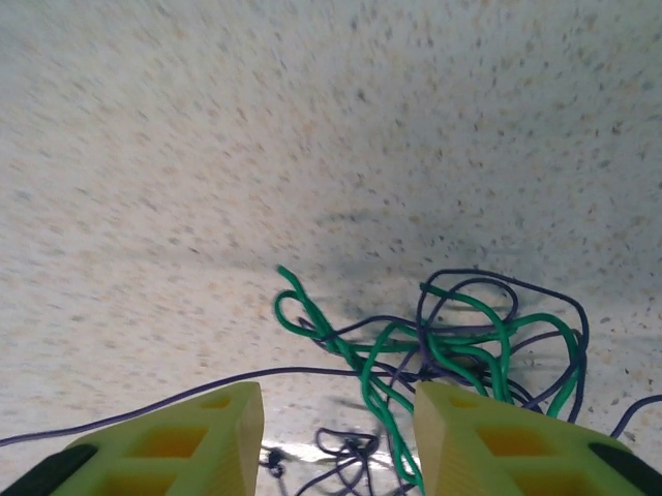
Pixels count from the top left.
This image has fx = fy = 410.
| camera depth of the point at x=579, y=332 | 15cm |
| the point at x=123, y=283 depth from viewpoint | 20cm |
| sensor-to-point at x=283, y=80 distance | 18cm |
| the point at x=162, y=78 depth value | 20cm |
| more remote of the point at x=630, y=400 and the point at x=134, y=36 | the point at x=134, y=36 |
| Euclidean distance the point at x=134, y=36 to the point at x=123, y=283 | 12cm |
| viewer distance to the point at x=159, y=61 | 20cm |
